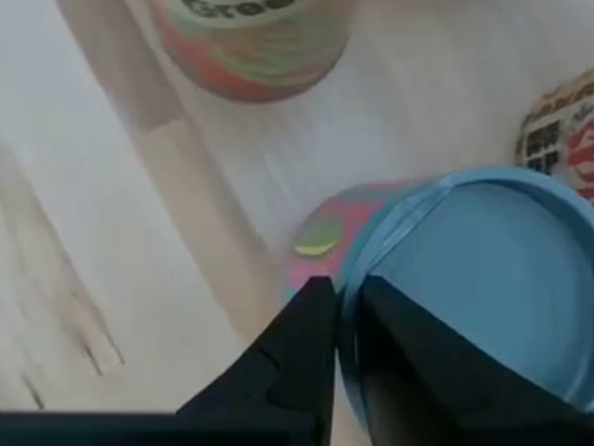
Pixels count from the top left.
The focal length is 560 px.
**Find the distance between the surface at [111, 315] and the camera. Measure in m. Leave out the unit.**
0.226

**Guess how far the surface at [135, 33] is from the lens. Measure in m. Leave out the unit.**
0.232

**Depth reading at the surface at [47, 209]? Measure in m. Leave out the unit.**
0.226

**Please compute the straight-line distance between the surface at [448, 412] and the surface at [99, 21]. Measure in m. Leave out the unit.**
0.222

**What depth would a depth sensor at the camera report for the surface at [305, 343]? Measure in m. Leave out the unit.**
0.078

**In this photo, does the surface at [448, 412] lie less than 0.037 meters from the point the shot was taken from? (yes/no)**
No

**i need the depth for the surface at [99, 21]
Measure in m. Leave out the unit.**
0.231

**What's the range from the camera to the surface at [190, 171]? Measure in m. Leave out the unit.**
0.231

